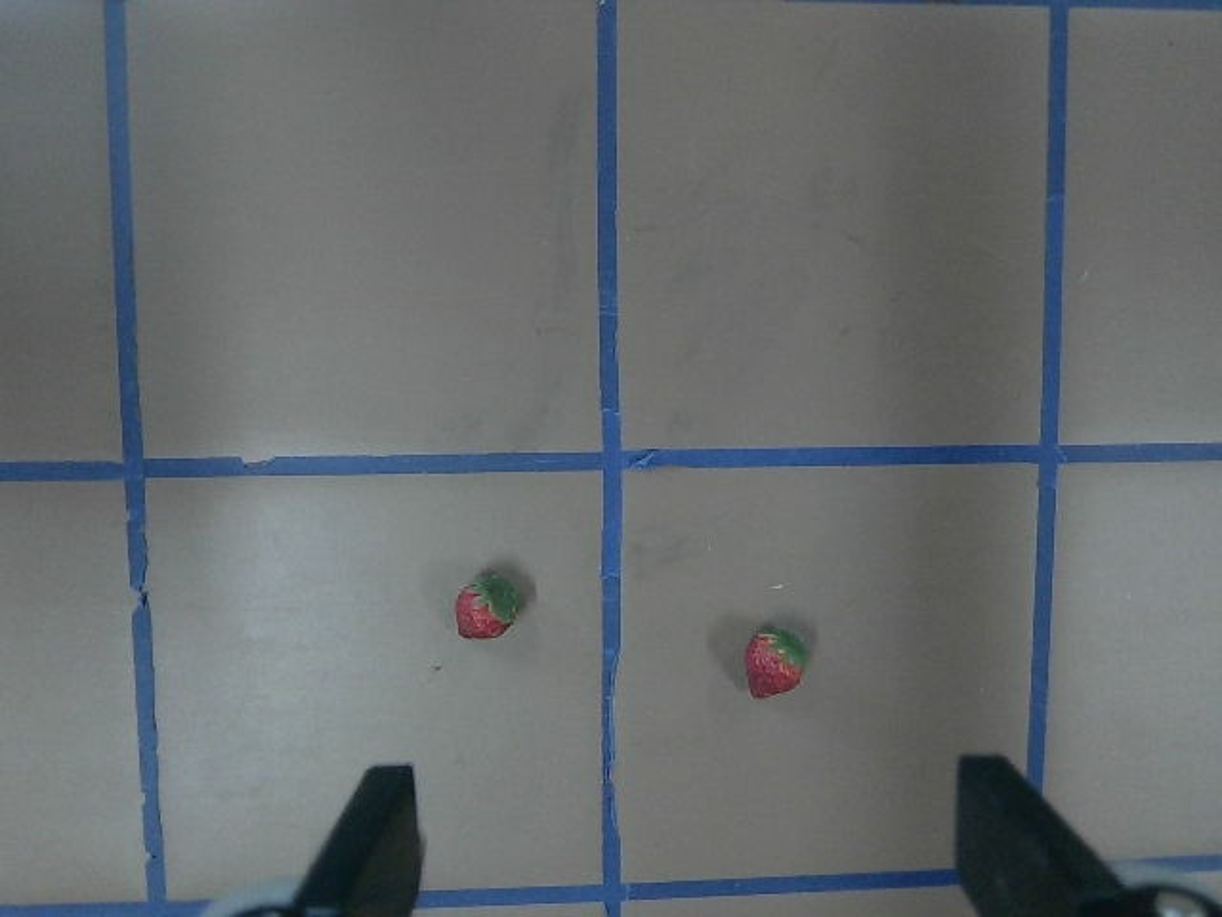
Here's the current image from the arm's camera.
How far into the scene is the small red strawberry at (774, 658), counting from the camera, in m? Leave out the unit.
0.45
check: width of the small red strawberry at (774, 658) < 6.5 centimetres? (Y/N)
Y
